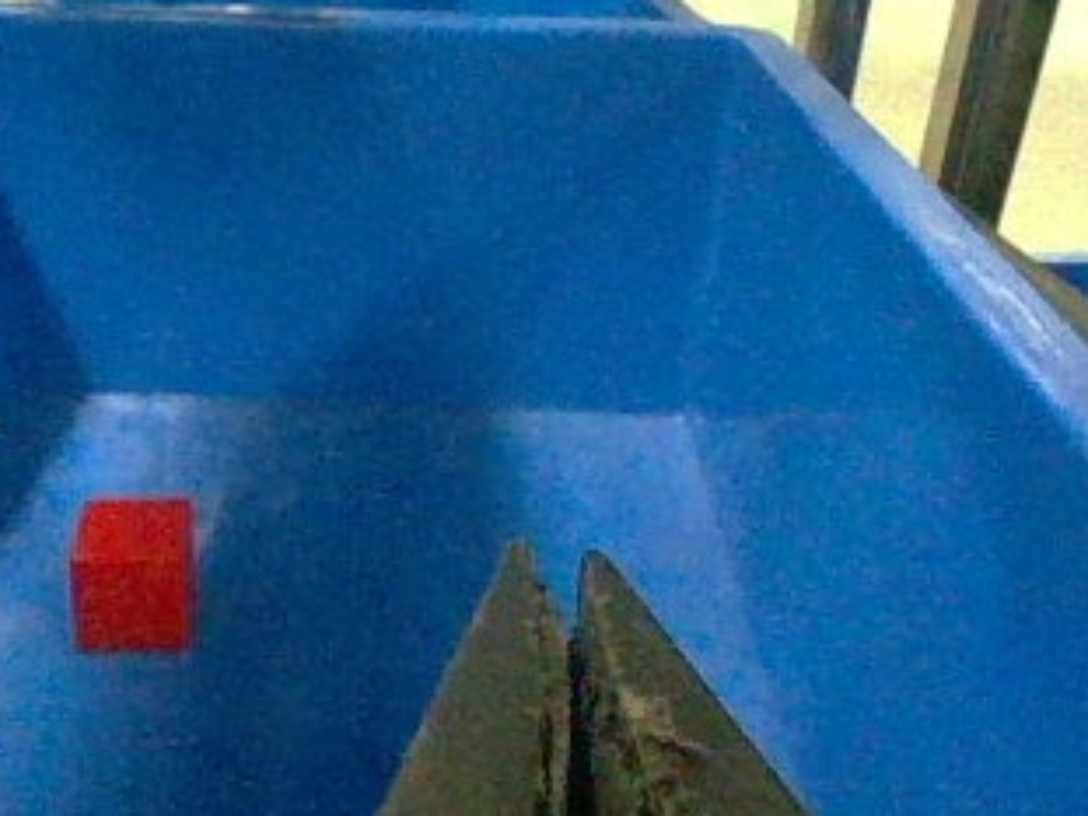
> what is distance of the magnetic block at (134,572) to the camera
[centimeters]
43.5 cm.
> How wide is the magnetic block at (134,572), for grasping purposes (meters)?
0.038 m.
